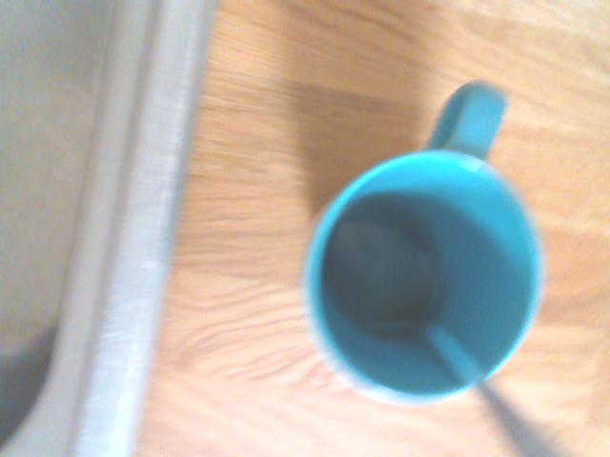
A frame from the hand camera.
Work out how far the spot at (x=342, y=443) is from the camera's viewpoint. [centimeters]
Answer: 29.3cm or so.
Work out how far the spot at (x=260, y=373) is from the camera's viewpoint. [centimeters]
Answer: Close to 28.6cm.
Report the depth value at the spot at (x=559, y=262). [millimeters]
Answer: About 301mm from the camera.
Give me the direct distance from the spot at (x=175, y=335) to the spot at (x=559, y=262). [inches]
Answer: I get 7.8in.
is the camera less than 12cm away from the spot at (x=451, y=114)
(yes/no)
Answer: no
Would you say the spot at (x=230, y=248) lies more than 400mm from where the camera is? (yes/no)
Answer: no
